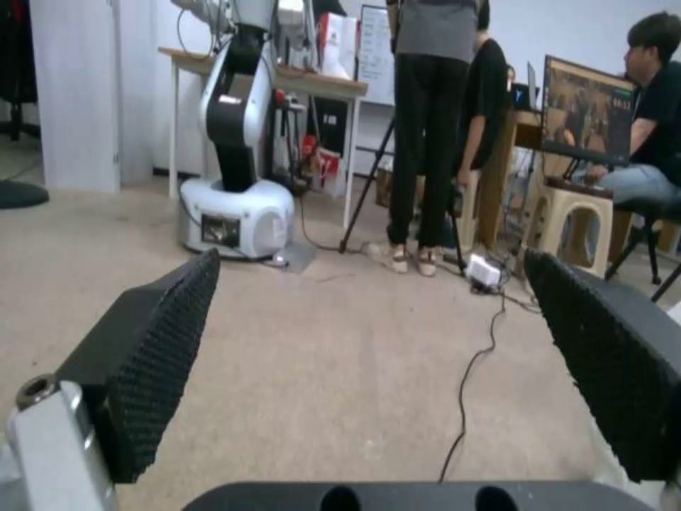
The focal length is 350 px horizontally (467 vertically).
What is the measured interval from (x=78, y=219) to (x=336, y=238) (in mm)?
1321

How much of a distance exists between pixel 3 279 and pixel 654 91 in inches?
120.66

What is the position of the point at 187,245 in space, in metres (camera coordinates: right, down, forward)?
(-0.693, -0.033, 1.534)

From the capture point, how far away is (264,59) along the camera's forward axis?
160.3 centimetres

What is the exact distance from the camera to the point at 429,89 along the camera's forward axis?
5.453ft

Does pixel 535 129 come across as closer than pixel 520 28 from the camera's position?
Yes

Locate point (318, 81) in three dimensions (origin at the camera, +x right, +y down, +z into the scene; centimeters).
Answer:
(-14.7, -80.2, 211.7)

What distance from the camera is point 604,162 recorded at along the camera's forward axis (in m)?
1.85

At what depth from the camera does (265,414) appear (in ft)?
2.68

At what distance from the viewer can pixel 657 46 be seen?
6.326 feet

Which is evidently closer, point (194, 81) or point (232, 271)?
point (232, 271)

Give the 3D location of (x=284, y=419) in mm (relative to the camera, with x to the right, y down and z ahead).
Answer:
(-137, 290, 815)

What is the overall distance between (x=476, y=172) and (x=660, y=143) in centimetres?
97.7

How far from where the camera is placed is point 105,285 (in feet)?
3.89

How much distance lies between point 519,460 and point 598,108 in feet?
5.57

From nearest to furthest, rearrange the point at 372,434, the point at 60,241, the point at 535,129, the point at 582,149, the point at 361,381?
1. the point at 372,434
2. the point at 361,381
3. the point at 60,241
4. the point at 582,149
5. the point at 535,129

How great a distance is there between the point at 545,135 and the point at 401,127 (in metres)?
0.77

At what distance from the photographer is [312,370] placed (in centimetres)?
98.8

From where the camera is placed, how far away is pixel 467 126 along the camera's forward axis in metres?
2.20

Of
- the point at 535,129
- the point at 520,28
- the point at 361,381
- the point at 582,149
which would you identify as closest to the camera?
the point at 361,381

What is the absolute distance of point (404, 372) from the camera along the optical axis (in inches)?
41.23

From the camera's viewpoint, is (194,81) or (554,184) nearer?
(554,184)

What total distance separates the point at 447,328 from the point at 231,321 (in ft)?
2.61
